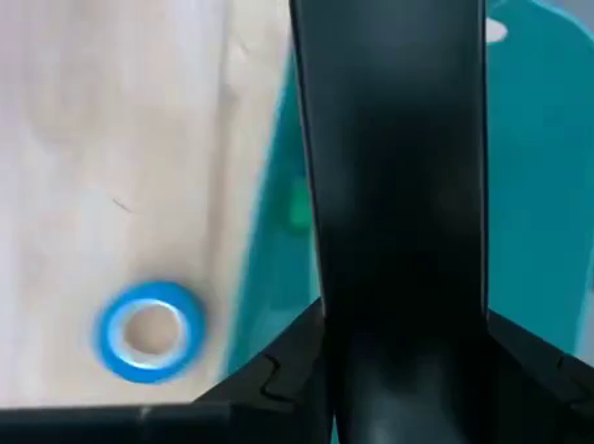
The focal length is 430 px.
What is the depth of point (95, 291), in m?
0.278
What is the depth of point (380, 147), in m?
0.069
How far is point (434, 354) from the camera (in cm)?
7.8
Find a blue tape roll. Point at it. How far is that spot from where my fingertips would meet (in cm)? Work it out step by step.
Where the fingertips would meet: at (396, 314), depth ≈ 11.0 cm
Blue tape roll: at (139, 367), depth ≈ 26.1 cm
Forward = object depth − fingertip depth = 26.1 − 11.0 = 15.1 cm
Right of the fingertips ≈ -14.5 cm
Down from the fingertips ≈ 6.0 cm
Distance = √(forward² + right² + down²) = √(15.1² + (-14.5)² + 6.0²) = 21.8 cm
